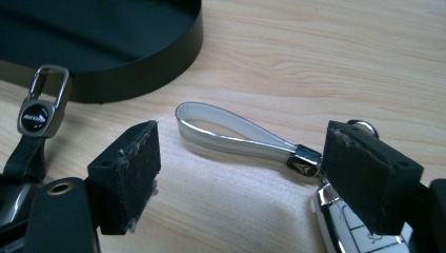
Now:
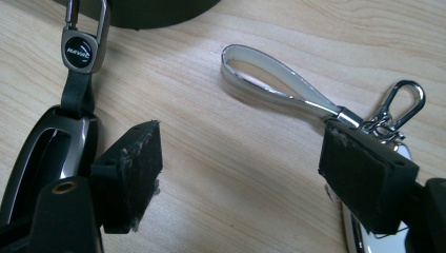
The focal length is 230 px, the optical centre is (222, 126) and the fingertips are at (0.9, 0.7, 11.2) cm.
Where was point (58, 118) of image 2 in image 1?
out of view
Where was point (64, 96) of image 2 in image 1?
[9, 163]
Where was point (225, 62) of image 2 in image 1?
[181, 119]
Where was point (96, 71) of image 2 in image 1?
[50, 135]
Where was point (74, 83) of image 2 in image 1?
[24, 148]
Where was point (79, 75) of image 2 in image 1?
[31, 139]
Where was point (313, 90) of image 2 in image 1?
[270, 134]
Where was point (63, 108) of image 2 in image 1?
[6, 174]
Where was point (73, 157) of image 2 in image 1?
out of view
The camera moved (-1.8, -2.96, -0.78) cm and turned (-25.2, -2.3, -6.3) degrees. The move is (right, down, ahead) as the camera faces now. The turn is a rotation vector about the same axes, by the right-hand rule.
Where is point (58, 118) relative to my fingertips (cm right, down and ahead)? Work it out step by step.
Match in image 1: out of view, so can't triangulate
Estimated depth ≈ 12.3 cm
Right of the camera = (x − centre x) × depth / focal length = (58 − 222) × 12.3 / 230 = -8.8 cm
Down from the camera = (y − centre y) × depth / focal length = (118 − 126) × 12.3 / 230 = -0.4 cm
From the fingertips = (right, down, depth) − fingertips = (-8.8, -0.4, 12.3) − (0.9, 0.7, 11.2) = (-9.7, -1.1, 1.1) cm
Between the fingers? no
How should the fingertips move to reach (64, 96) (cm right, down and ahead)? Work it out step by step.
Match in image 1: (9, 163)
Lens distortion: small
Without the rotation = (9, 163) rotated by (25.2, 2.3, 6.3) degrees = (19, 36)
Disparity in y = 36 − 96 = -60 px
Pixels from centre = 36 − 126 = -90 px
Depth = (focal length × move down − pixels from centre × move ahead) / disparity = (230 × (-2.96) − (-90) × (-0.78)) / (-60) = (-680.8 − 70.2) / (-60) = -751 / (-60) = 12.5 cm
Right of the camera = (x − centre x) × depth / focal length = (64 − 222) × 12.5 / 230 = -8.6 cm
Down from the camera = (y − centre y) × depth / focal length = (96 − 126) × 12.5 / 230 = -1.6 cm
From the fingertips = (right, down, depth) − fingertips = (-8.6, -1.6, 12.5) − (0.9, 0.7, 11.2) = (-9.5, -2.3, 1.3) cm
Between the fingers? no
